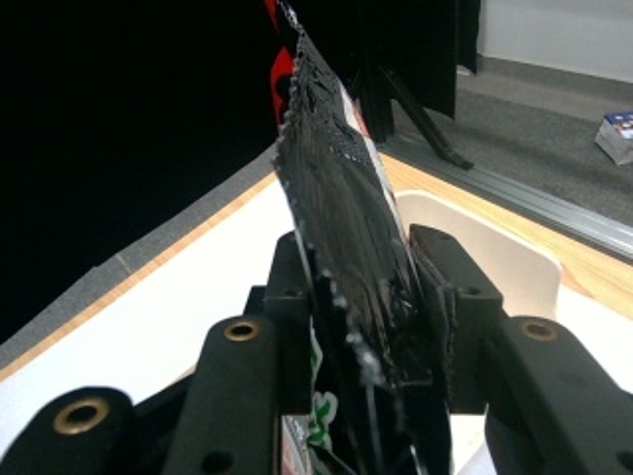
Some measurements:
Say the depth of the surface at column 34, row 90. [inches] 28.2
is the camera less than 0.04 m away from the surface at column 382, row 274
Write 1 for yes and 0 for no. 0
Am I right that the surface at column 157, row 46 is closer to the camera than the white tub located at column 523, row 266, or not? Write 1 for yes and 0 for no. 0
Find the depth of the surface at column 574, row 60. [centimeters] 147.3
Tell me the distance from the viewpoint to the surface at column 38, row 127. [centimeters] 74.3
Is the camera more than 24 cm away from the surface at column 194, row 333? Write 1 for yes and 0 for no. 1
